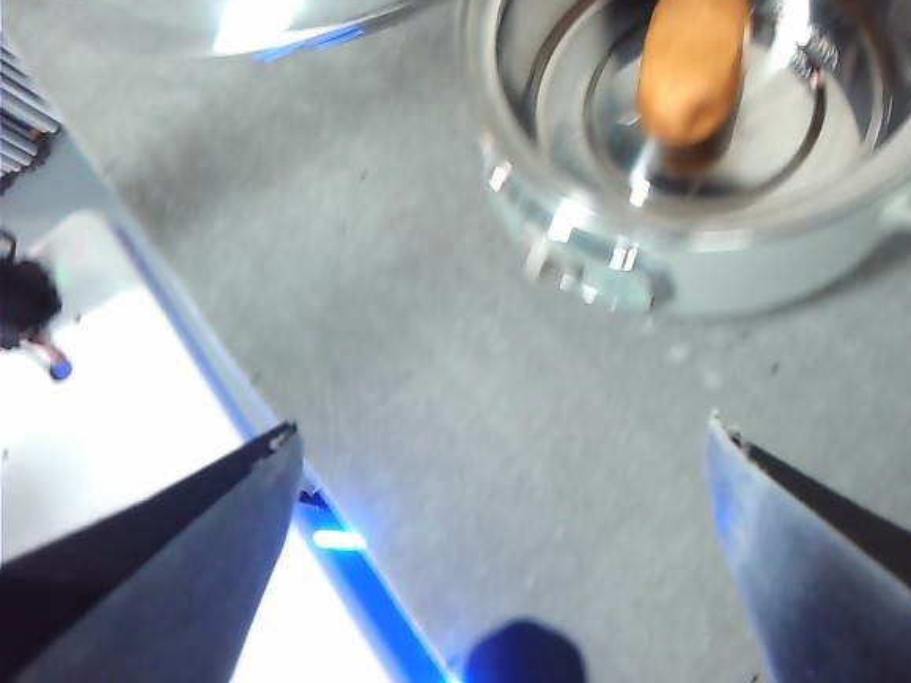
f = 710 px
Which of the gripper's sides, left or right, faces away from the orange-brown potato from the wrist camera's view? Left.
Say the orange-brown potato is blown leftward. Does it drift toward the edge or the middle of the image? The middle.
